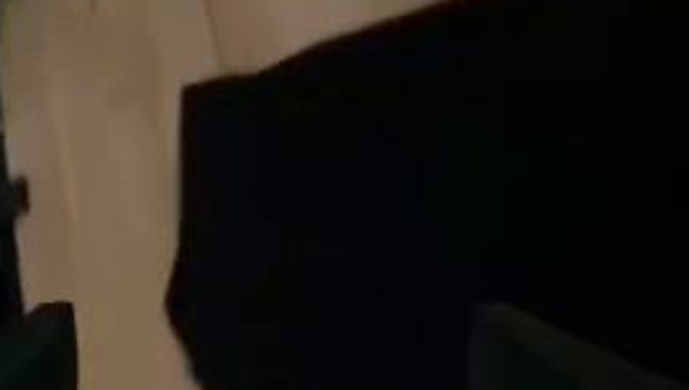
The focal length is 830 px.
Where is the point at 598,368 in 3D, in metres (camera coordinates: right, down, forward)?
(0.025, 0.017, 0.089)

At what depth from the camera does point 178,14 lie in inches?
19.62

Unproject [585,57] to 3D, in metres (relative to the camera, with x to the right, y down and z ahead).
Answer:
(0.097, -0.057, 0.363)

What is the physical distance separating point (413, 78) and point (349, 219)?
0.237ft

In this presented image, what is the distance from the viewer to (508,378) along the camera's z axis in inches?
3.87

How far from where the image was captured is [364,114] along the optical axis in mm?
406

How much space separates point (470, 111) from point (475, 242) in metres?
0.059

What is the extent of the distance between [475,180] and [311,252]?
8.5 cm

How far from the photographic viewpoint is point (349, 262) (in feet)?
1.303

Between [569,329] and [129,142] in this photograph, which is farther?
[129,142]

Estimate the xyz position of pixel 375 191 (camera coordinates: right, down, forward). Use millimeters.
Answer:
(13, -2, 397)

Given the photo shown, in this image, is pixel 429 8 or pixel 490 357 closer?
pixel 490 357

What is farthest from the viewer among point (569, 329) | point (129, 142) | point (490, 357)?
point (129, 142)

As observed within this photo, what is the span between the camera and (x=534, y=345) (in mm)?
95

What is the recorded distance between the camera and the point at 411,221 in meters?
0.387

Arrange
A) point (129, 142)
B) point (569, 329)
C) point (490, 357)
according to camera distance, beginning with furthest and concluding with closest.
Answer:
1. point (129, 142)
2. point (569, 329)
3. point (490, 357)

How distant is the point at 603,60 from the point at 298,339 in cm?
18.2

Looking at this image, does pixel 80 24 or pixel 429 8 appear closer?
pixel 429 8

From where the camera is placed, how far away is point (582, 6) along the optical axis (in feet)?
1.210

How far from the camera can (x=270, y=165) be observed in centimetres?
42.3

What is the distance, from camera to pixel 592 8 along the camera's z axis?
36.6 cm

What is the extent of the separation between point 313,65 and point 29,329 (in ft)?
1.132

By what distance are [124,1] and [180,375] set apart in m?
0.243
